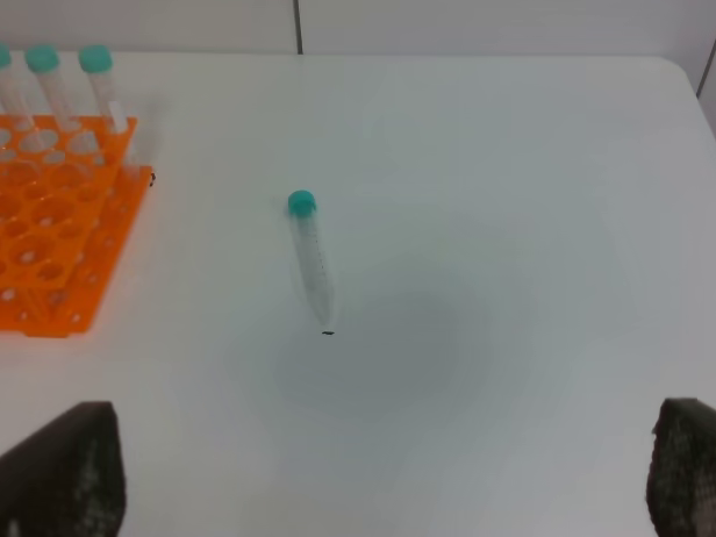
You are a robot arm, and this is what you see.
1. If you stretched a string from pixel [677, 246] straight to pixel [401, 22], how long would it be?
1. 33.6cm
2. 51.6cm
1.
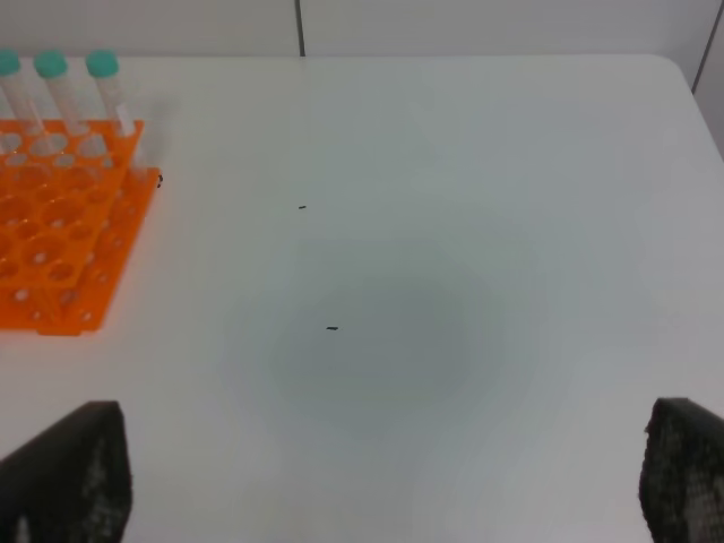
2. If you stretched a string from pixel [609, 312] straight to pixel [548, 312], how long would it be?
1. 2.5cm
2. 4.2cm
2.
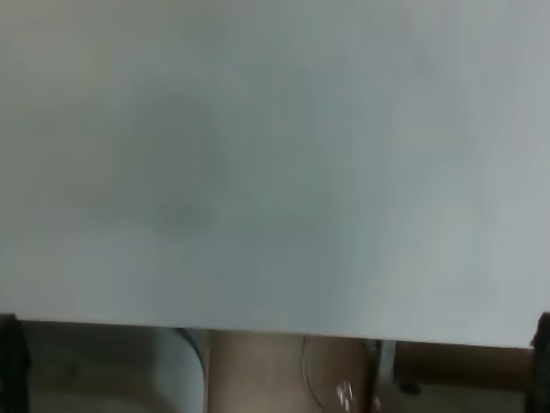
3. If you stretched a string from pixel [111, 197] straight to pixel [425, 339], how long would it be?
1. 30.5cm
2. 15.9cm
2.
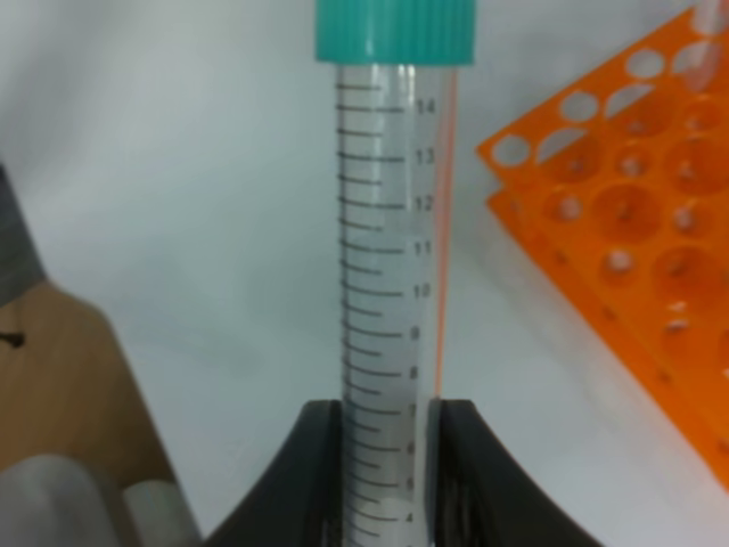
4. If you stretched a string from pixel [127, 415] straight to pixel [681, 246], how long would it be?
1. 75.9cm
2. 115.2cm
2.
